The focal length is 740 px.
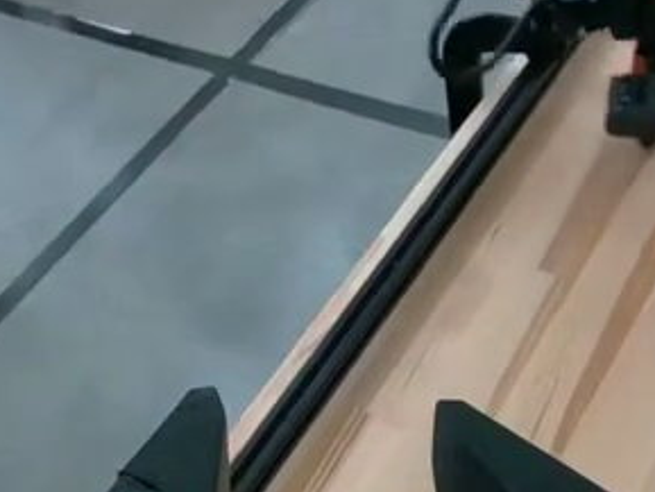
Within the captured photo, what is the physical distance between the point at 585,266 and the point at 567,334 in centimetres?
5.5

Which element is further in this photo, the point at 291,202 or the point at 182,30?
the point at 182,30

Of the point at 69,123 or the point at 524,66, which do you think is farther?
the point at 69,123

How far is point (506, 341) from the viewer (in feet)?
1.529

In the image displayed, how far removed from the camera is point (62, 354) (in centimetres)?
170.3

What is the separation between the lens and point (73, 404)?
5.242ft

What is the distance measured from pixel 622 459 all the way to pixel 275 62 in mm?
2010

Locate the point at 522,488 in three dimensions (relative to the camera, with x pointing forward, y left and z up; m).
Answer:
(0.073, -0.020, -0.025)

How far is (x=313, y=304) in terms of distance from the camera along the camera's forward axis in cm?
162.4

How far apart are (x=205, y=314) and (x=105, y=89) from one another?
1060mm

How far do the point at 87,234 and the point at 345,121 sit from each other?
0.753m

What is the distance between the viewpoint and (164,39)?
2.504 m

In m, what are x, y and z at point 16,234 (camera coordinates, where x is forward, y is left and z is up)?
(2.022, 0.859, 0.030)

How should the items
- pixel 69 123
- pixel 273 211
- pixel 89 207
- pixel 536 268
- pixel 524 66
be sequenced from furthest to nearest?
pixel 69 123
pixel 89 207
pixel 273 211
pixel 524 66
pixel 536 268

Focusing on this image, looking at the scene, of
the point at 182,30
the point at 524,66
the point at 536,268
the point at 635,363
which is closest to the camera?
the point at 635,363

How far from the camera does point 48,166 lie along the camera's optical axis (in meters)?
2.192

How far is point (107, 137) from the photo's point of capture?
221.5cm

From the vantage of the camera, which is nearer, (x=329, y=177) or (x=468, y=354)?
(x=468, y=354)

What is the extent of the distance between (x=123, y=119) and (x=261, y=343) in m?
1.014

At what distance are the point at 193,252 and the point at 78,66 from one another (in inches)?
41.91

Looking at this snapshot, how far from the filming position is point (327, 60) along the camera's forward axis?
2.214m

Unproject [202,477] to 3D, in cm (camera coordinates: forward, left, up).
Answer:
(7.1, 1.2, -2.3)

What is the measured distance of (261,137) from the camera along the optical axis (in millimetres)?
2049
